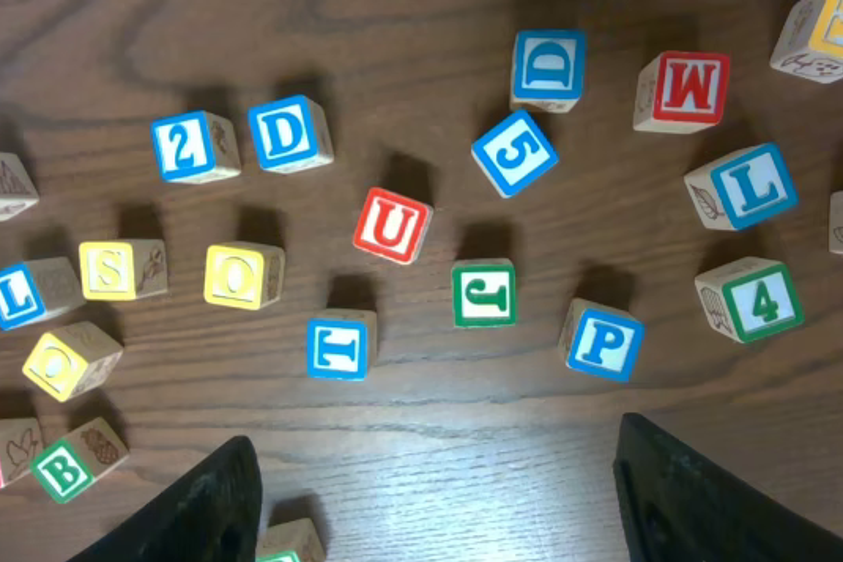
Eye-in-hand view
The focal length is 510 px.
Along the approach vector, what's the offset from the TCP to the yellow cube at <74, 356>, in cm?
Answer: 15.8 cm ahead.
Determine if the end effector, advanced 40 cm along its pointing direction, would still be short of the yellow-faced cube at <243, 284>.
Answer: no
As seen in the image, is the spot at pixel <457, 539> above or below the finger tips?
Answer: The spot at pixel <457, 539> appears below the finger tips in the image.
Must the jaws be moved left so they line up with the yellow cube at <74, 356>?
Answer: yes
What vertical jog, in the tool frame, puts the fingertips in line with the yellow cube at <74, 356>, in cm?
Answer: The up/down move of the end effector in its own frame that lines it up with the yellow cube at <74, 356> is 7.9 cm down.
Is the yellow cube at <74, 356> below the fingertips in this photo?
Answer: No.
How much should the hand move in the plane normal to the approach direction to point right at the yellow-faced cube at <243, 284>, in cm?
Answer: You'd move 9.1 cm to the left and 3.7 cm down.
